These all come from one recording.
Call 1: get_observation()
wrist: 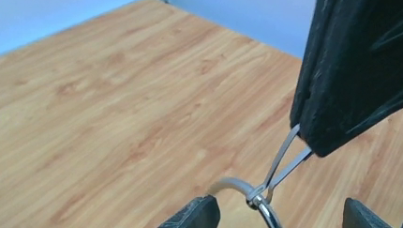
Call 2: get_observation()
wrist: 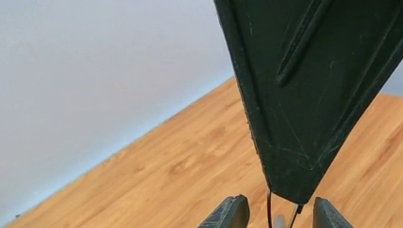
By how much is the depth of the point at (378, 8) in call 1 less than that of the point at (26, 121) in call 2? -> 61.6 cm
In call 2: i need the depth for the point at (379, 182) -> around 54.4 cm
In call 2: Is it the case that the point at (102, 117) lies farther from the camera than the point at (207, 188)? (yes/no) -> yes
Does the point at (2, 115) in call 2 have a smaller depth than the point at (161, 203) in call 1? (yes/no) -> no
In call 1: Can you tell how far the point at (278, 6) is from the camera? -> around 88.6 cm
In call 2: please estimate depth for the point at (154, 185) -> around 68.1 cm
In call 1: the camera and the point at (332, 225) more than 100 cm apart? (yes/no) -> no
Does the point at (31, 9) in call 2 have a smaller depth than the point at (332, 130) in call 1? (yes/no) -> no
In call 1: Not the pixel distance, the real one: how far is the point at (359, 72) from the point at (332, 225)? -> around 43.6 cm
